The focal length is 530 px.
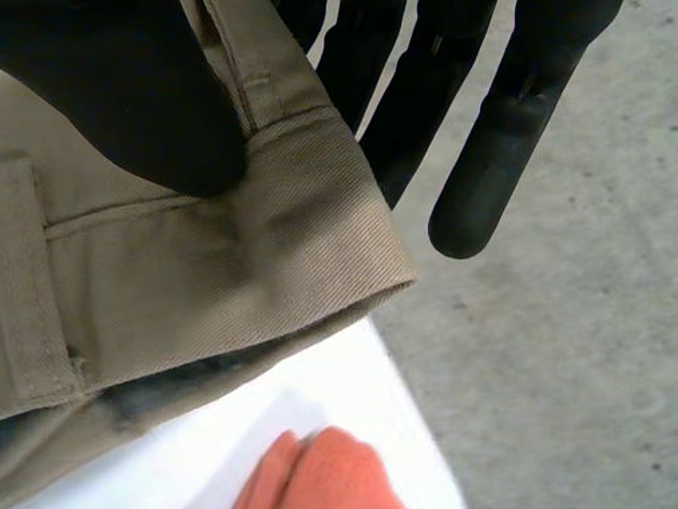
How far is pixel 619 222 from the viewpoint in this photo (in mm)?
538

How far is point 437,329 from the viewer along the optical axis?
2.071ft

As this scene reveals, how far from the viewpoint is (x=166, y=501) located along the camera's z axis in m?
0.307

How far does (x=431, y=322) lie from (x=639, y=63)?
0.337 m

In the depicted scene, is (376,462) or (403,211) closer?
(376,462)

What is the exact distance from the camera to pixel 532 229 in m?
0.570

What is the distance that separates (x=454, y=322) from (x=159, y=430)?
38.7 centimetres

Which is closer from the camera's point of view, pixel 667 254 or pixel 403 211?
pixel 667 254

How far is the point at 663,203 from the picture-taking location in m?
0.521

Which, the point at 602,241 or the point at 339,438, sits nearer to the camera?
the point at 339,438

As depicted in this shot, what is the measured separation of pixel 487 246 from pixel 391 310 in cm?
13.9

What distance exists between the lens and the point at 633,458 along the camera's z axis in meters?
0.576

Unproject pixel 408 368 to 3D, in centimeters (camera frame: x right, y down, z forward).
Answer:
(8.4, 13.8, 65.5)

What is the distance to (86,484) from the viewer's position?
27.2 centimetres

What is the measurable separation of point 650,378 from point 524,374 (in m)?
0.119

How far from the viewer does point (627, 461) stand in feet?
1.898

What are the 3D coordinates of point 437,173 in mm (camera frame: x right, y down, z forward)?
(109, -91, 596)
